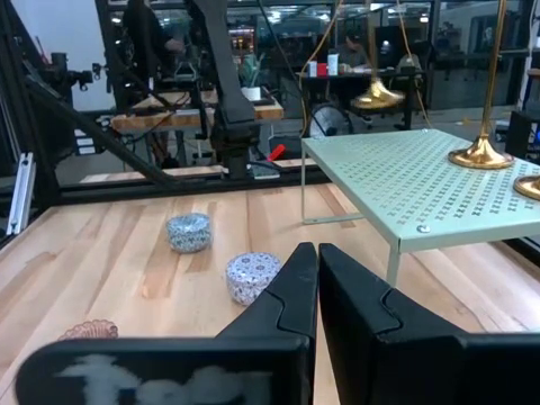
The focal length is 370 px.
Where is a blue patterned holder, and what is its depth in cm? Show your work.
Pixel: (189, 226)
Opposite edges: (168, 235), (210, 231)
Size in pixels = sqrt((210 - 168)**2 + (235 - 231)**2) = 42 px
True size ~ 5.7 cm
Distance from the camera = focal length * true size / size in pixels = 370 * 5.7 / 42 = 50.2 cm
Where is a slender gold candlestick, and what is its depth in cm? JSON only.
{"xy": [478, 156], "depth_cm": 40.0}
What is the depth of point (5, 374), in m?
0.330
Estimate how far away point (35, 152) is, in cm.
65.5
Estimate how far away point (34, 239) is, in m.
0.578
